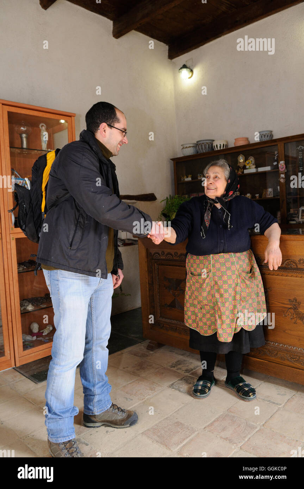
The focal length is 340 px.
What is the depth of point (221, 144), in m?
4.387
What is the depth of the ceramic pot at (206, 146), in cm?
452.7
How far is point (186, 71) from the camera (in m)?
4.715
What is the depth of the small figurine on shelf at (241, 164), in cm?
418.8
